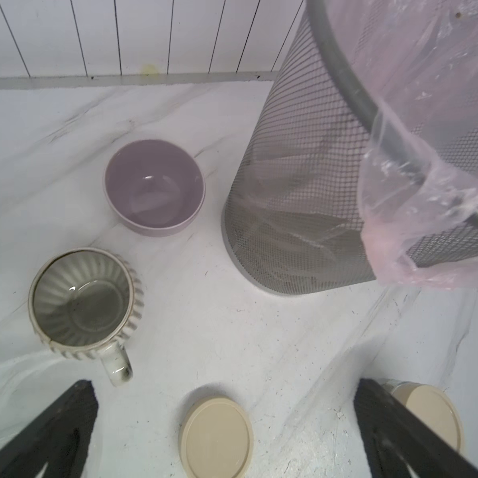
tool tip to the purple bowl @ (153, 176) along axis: 28.6 centimeters
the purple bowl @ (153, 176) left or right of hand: left
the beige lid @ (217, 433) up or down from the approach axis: down
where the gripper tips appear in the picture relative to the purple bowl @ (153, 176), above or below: below
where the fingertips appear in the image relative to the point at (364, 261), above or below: below
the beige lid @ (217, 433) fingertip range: 23.9 centimeters
